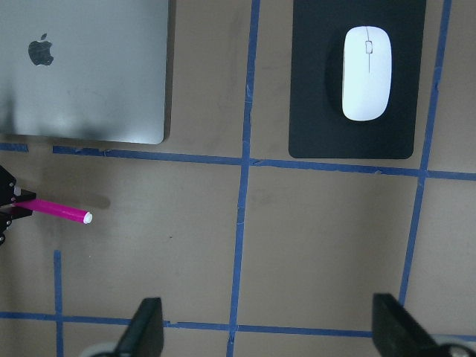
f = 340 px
What advance is still needed to bring the fingertips level with the mouse at pixel (367,47)? A rough figure will do.
=> Something like 27 cm.
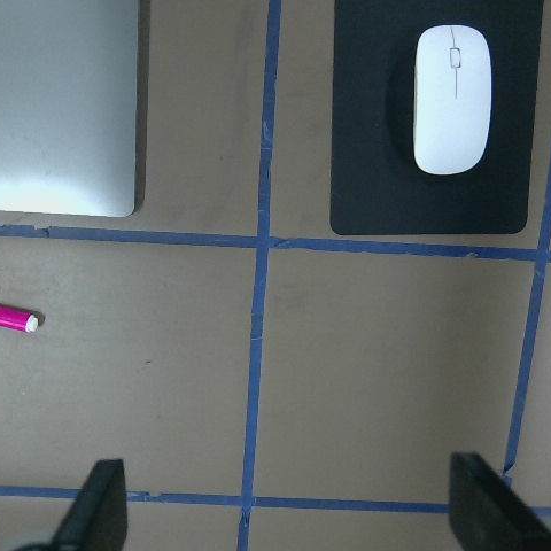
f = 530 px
What advance is still needed to bring the fingertips level with the mouse at pixel (452,102)? A rough figure will do.
=> Something like 26 cm.
